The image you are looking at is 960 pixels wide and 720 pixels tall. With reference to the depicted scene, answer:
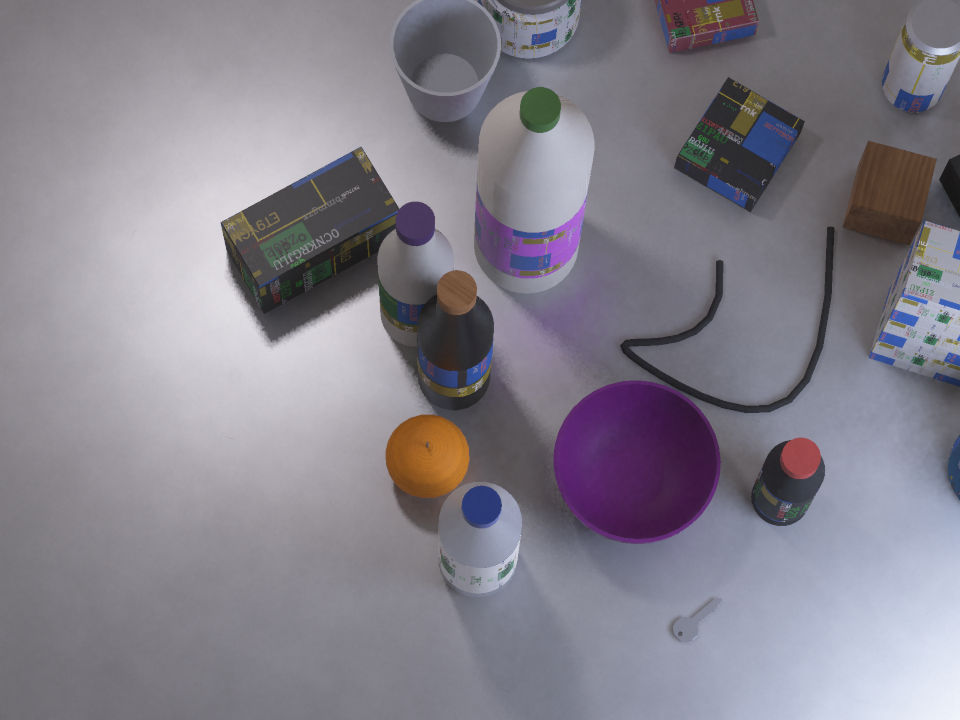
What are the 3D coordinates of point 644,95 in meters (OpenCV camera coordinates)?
(0.140, -0.225, 2.400)

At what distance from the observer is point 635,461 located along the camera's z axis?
90.70 inches

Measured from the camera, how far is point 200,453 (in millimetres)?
2303

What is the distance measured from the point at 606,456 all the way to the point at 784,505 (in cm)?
16.1

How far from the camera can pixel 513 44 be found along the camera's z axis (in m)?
2.377

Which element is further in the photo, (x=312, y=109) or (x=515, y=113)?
(x=312, y=109)

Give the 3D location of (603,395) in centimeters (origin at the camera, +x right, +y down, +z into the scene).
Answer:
(10.0, 2.9, 227.6)

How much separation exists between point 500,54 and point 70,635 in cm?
61.2

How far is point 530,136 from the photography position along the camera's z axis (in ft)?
6.828

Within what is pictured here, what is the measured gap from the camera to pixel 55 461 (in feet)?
7.543

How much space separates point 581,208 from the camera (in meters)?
2.211

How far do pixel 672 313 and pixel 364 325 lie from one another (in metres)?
0.256

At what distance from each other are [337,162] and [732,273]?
344 mm

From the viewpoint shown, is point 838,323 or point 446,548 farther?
point 838,323

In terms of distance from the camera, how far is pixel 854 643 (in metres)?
2.268

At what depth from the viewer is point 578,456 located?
2.293 metres
